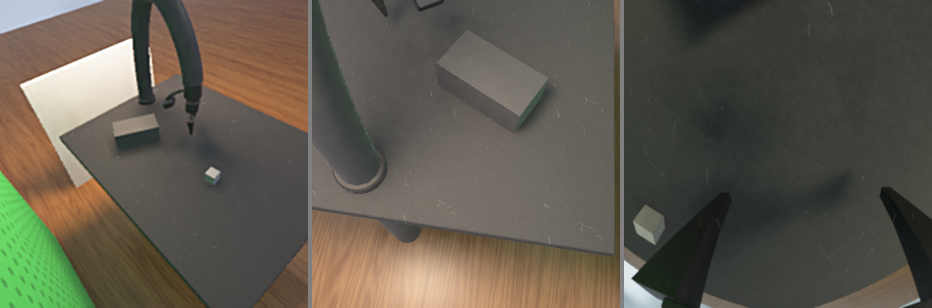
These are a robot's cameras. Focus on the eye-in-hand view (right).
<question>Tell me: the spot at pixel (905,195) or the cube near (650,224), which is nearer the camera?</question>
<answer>spot at pixel (905,195)</answer>
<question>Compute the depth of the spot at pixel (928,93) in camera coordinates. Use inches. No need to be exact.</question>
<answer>4</answer>
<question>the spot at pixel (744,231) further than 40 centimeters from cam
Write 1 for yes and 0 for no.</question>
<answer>0</answer>
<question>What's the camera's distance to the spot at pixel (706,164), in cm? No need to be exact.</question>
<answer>17</answer>
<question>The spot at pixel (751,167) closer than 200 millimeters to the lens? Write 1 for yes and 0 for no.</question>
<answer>1</answer>
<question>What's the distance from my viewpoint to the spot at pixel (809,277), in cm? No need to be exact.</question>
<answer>27</answer>
